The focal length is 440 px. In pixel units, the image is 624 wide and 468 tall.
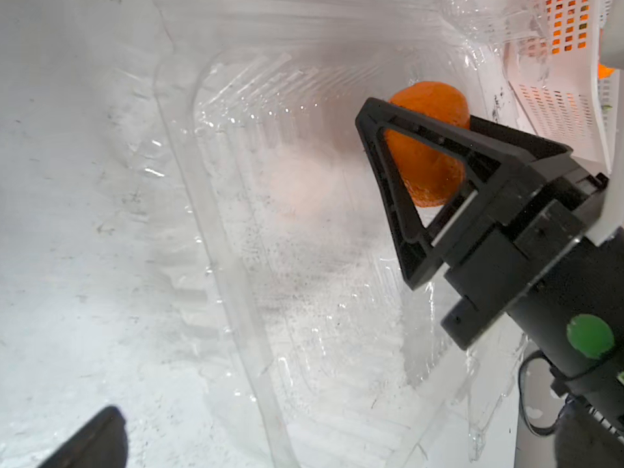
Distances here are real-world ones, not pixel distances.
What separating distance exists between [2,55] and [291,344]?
0.581 ft

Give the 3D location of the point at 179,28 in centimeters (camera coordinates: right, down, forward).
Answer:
(-5.2, -7.7, 16.9)

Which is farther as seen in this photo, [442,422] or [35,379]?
[442,422]

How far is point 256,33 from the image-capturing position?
20.0cm

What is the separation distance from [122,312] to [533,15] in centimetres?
54.6

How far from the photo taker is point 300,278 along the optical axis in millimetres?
248

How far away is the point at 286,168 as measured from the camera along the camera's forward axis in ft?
0.746

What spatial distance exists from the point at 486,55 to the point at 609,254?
373 millimetres

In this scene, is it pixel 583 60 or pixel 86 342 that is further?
pixel 583 60

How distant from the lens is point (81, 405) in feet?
0.533

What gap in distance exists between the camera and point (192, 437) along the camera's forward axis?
20.3 centimetres

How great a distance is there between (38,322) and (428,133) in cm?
15.2

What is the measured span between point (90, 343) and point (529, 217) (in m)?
0.157

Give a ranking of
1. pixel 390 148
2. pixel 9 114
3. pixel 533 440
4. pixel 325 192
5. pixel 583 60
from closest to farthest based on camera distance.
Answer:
1. pixel 9 114
2. pixel 390 148
3. pixel 325 192
4. pixel 583 60
5. pixel 533 440

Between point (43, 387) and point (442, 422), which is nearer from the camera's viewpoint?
point (43, 387)

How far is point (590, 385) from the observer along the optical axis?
0.161 metres

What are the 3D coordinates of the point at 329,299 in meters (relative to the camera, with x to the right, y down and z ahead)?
(0.012, 0.035, 0.271)

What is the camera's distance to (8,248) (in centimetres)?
13.8

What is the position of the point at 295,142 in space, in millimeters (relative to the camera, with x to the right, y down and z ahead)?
(-8, -47, 230)

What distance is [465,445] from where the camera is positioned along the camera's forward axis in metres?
0.511

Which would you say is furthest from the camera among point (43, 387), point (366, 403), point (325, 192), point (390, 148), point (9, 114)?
point (366, 403)

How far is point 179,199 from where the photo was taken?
18.1 cm

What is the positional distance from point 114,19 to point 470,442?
540 mm
